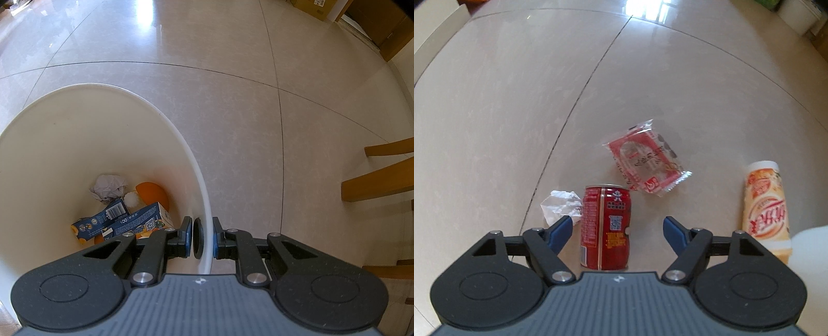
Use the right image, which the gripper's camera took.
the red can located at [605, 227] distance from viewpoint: 17 centimetres
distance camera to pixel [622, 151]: 22 centimetres
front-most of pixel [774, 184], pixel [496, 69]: pixel [774, 184]
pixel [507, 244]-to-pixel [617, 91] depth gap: 18 centimetres
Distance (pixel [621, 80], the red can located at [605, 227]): 21 centimetres
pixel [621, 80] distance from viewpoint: 26 centimetres
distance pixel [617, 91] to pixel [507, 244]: 24 centimetres
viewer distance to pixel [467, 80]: 24 centimetres
